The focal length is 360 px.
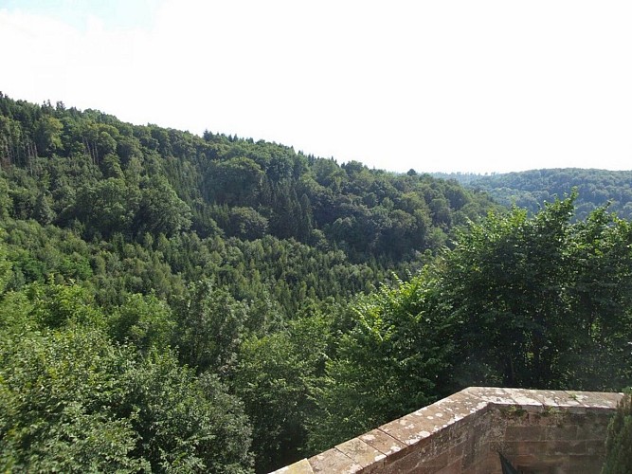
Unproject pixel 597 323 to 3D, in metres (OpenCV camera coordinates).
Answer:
(7.06, 2.18, 9.14)

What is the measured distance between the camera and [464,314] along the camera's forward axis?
9.83m

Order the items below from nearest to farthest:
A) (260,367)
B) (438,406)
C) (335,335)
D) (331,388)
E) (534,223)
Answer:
(438,406)
(534,223)
(331,388)
(260,367)
(335,335)

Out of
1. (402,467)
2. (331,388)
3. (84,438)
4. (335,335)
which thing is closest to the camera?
(402,467)

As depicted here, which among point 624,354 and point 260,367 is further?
point 260,367

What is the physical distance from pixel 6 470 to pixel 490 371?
1017 cm

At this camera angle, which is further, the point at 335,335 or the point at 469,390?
the point at 335,335

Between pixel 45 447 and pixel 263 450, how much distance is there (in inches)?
559

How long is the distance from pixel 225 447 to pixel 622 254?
1436 cm

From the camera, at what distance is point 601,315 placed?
8875 mm

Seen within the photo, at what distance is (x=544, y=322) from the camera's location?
30.5 ft

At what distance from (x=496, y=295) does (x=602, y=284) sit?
232 centimetres

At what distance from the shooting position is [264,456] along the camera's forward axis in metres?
19.1

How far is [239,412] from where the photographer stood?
16.2 meters

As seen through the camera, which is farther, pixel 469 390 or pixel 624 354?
pixel 624 354

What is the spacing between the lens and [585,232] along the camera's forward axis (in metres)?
9.73

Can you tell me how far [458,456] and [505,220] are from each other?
8.23 metres

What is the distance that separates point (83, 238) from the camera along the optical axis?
7925cm

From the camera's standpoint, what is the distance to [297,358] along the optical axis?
21531mm

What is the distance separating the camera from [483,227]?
11.2 metres

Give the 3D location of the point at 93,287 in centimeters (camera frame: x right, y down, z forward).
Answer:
(-3595, 818, 5881)

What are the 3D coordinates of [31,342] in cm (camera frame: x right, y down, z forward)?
(-826, 307, 1059)

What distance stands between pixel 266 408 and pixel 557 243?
17.0 meters
